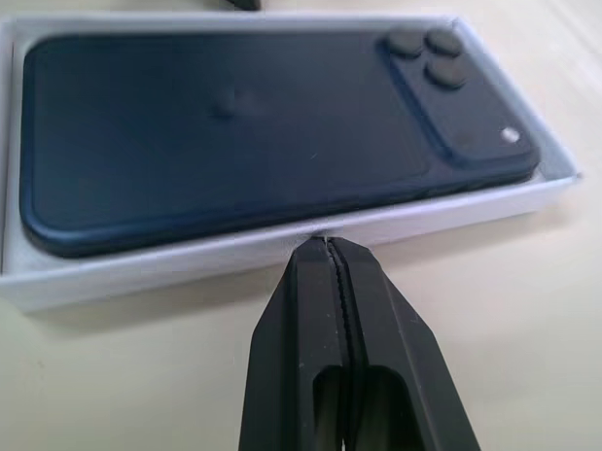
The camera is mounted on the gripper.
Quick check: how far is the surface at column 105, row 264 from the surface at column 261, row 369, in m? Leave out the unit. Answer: 0.050
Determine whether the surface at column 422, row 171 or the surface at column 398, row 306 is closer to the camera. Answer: surface at column 398, row 306
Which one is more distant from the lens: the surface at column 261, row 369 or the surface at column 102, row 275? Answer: surface at column 102, row 275
